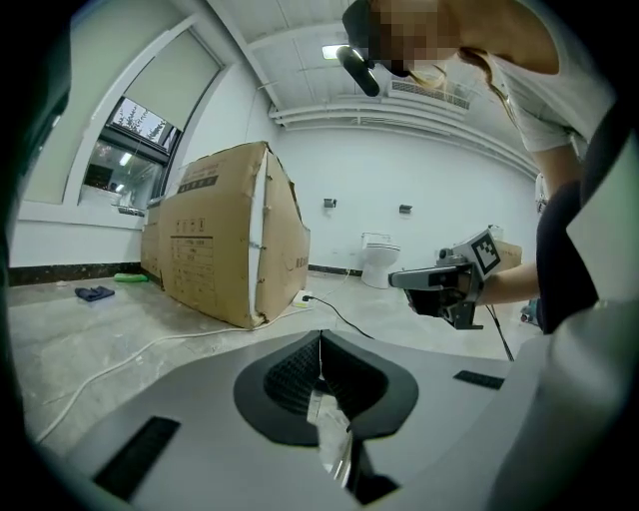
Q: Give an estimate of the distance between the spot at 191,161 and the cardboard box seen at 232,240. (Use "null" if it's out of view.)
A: Approximately 1.39 meters.
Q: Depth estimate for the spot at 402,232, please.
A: Approximately 2.06 meters.
